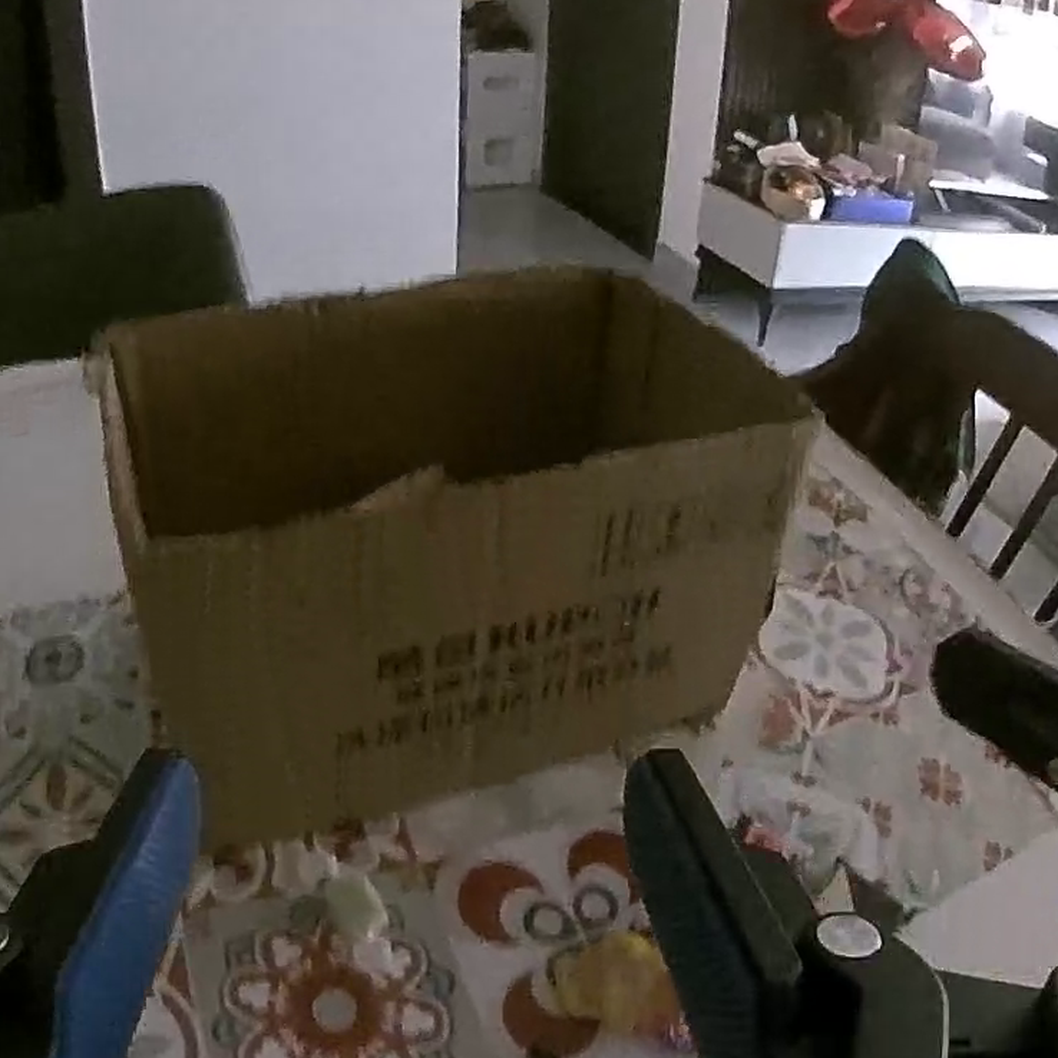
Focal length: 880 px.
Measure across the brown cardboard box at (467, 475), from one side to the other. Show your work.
Real size: about 20.4 cm
Edge pixels: (435, 283), (517, 775)
Apparent size = sqrt((517 - 435)^2 + (775 - 283)^2) = 499 px
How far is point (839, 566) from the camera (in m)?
0.449
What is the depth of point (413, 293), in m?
0.358
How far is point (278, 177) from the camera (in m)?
1.340
